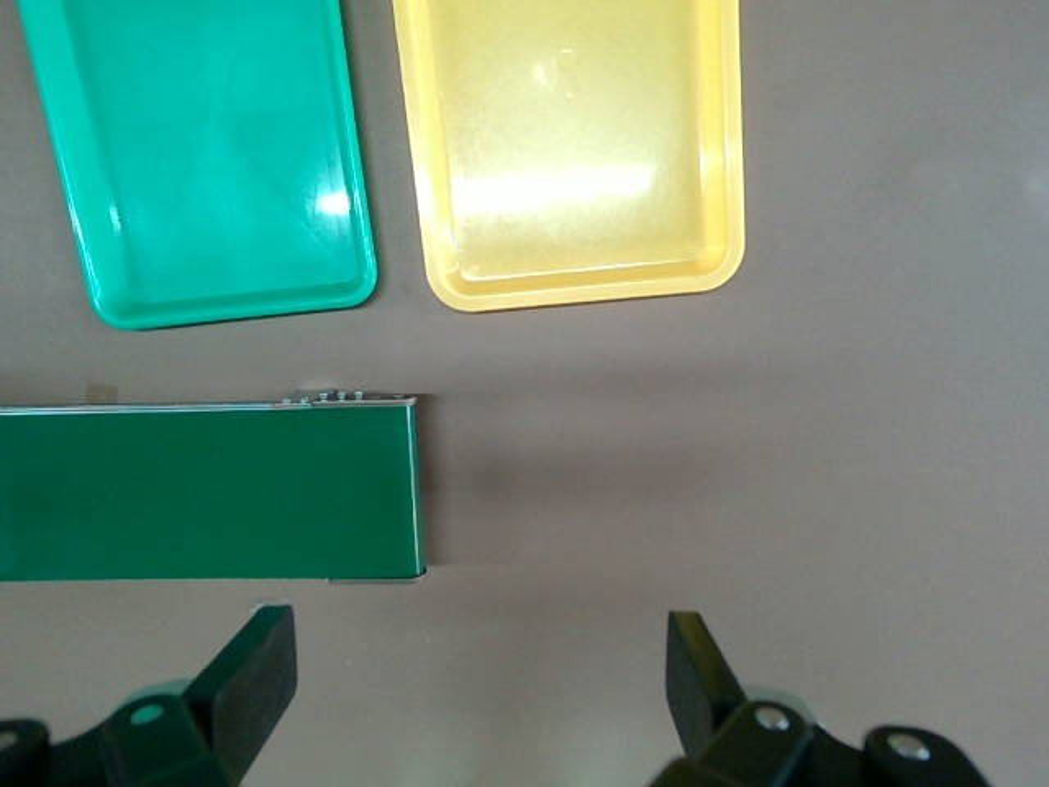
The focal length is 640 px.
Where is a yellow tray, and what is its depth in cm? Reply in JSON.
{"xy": [574, 123], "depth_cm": 52.6}
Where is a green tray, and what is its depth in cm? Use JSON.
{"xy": [202, 113], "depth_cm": 53.1}
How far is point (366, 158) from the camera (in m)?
0.535
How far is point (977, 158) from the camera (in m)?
0.526
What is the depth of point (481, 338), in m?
0.565
